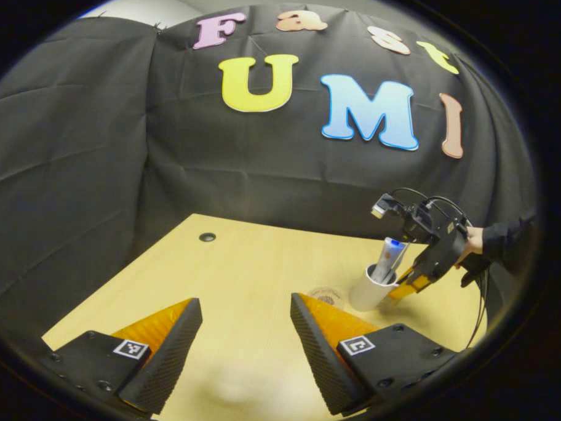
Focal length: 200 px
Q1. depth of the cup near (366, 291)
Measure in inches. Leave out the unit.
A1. 15.7

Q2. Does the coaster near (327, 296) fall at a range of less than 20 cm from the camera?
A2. no

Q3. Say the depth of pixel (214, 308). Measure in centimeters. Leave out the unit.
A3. 38.4

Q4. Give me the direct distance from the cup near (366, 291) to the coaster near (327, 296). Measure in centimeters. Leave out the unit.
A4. 11.1

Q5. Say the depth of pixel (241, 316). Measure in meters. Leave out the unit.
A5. 0.377

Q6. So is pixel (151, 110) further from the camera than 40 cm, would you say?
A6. yes

